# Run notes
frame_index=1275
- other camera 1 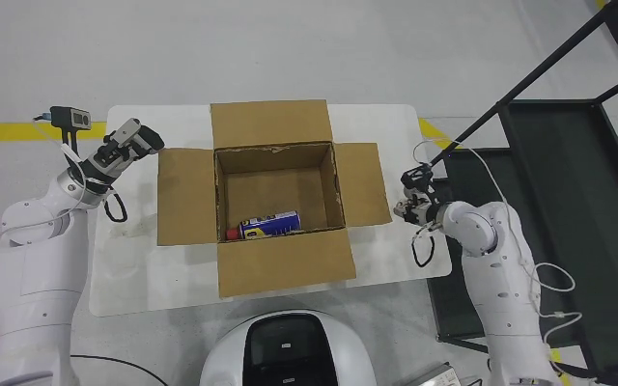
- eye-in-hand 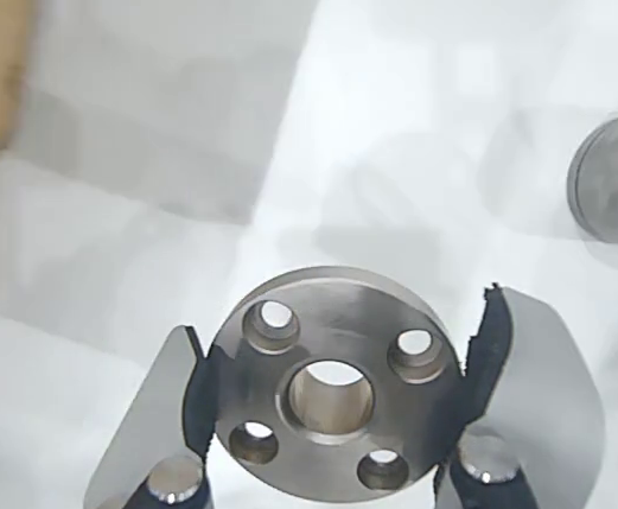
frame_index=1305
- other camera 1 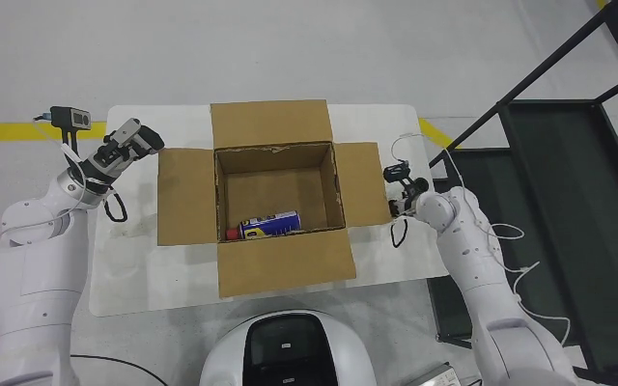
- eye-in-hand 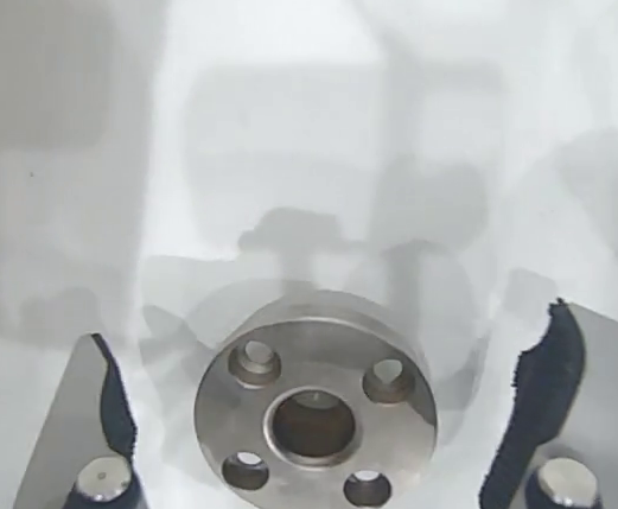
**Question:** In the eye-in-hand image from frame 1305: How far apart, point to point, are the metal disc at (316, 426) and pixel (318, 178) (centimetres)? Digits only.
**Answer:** 5.7

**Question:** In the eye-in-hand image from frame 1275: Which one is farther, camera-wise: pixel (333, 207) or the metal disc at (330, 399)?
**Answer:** pixel (333, 207)

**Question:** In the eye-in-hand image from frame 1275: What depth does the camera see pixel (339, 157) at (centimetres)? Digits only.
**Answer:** 24.0

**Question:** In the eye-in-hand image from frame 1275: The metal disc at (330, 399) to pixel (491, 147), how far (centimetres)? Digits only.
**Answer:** 14.9

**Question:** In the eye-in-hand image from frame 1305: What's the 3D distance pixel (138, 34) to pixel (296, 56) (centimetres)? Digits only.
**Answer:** 3.4

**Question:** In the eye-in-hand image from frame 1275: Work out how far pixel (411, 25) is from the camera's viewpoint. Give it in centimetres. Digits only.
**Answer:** 23.1

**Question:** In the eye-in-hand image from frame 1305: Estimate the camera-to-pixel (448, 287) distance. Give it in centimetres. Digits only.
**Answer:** 13.7

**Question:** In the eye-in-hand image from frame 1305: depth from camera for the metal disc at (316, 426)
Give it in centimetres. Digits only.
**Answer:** 12.8

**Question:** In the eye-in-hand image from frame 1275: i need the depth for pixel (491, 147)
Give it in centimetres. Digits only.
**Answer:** 23.5

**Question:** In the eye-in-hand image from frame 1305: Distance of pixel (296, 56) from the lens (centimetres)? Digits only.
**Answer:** 12.6

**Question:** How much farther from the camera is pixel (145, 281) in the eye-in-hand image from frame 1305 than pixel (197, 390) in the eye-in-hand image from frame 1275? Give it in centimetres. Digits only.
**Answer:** 3.1

